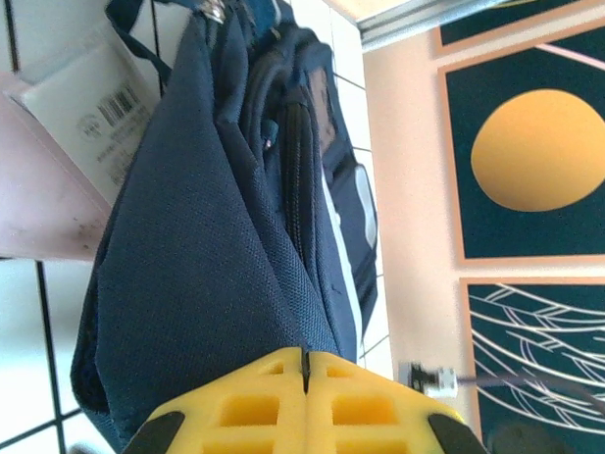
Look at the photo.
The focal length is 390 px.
Query: Is the separation between the point at (30, 227) and the camera under 10cm? (Y/N)
Result: N.
Query: How much distance separates the camera from the point at (154, 20)?
Result: Approximately 30.2cm.
Query: Is the point at (406, 367) at a shallower depth than the point at (352, 400)? (Y/N)
Result: N.
Query: What's nearer the camera in this picture, the point at (210, 336) or the point at (480, 180)?
Result: The point at (210, 336), it seems.
Query: Checking: how far is the point at (17, 437) from my camera right now?
Result: 20.7cm from the camera.
